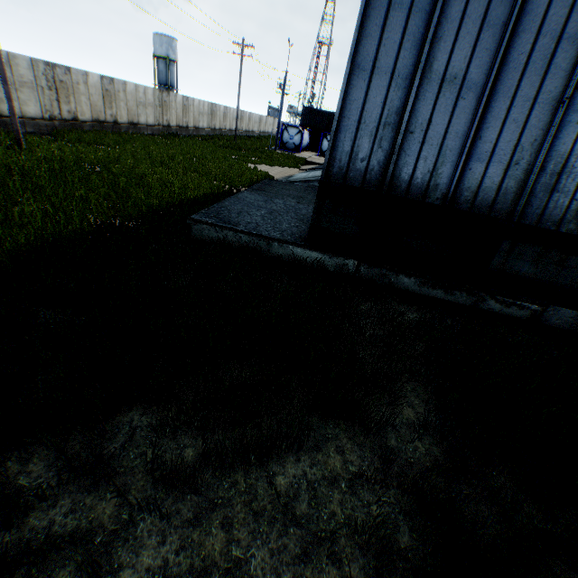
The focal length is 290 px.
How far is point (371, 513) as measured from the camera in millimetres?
2869

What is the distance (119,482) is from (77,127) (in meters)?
23.8

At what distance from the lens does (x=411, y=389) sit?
4.45 m

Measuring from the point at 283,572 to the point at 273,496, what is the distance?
559 mm

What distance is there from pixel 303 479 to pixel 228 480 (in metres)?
0.78

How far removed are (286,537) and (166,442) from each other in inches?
59.6

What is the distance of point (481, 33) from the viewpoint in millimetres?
5633

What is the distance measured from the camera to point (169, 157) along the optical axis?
16.2 m

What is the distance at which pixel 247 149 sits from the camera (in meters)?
30.5

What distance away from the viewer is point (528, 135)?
5.93 metres

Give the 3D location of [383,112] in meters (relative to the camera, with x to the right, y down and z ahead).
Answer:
(2.02, -3.78, 6.20)

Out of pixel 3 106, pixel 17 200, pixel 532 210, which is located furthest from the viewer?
pixel 3 106

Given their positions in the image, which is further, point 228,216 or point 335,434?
point 228,216

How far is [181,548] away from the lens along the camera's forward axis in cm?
239

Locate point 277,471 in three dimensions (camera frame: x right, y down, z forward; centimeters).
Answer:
(-12, 193, 305)

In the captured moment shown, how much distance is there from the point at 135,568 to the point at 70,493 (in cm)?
89

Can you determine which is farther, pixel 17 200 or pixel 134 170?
pixel 134 170

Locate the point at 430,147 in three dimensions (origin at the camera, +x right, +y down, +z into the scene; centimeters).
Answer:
(305, -305, 624)

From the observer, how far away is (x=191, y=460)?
9.84ft

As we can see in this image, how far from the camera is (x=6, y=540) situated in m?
2.25

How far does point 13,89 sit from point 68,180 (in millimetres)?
11207

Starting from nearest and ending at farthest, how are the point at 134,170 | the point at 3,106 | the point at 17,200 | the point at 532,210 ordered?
1. the point at 532,210
2. the point at 17,200
3. the point at 134,170
4. the point at 3,106

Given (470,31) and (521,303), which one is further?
(521,303)
